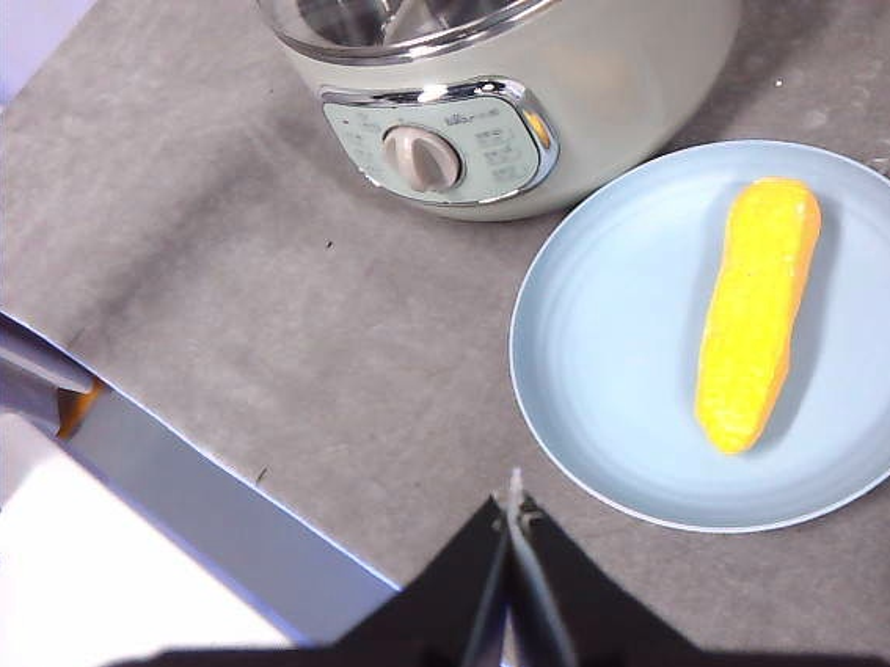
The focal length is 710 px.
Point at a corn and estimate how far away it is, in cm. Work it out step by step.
Position in the image: (758, 313)
Edges: (721, 451), (784, 179)
Apparent span = √((784 - 721)² + (451 - 179)²) = 279 px
True span ≈ 13.0 cm
Distance = focal length × true span / apparent span = 710 × 13.0 / 279 = 33.1 cm
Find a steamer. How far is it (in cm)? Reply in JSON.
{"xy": [625, 77], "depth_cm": 33.2}
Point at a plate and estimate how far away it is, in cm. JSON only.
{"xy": [592, 344], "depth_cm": 36.6}
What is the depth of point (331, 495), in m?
0.385
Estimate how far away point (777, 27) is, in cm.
41.9
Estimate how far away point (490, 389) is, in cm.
38.0
